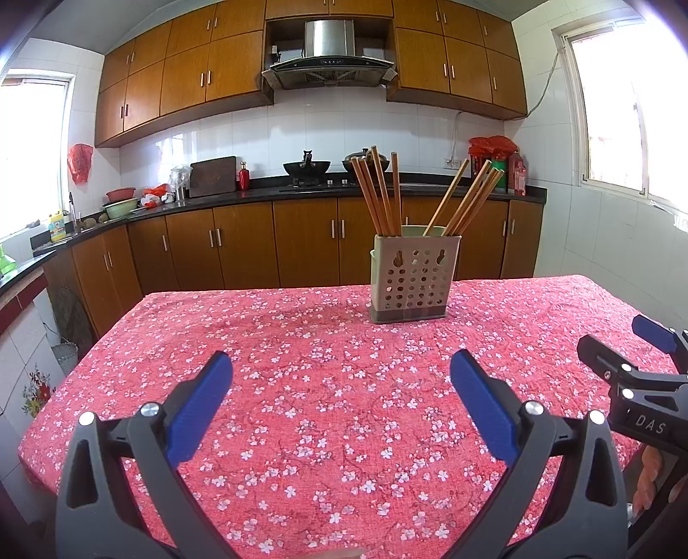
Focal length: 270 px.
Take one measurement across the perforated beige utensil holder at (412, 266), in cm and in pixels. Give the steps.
Physical span ~ 15.7 cm
Opposite edges: (414, 320), (415, 225)
Apparent span = sqrt((415 - 414)**2 + (320 - 225)**2) = 95 px
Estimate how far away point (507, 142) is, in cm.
168.5
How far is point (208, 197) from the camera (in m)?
1.740
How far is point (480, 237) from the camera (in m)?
1.604
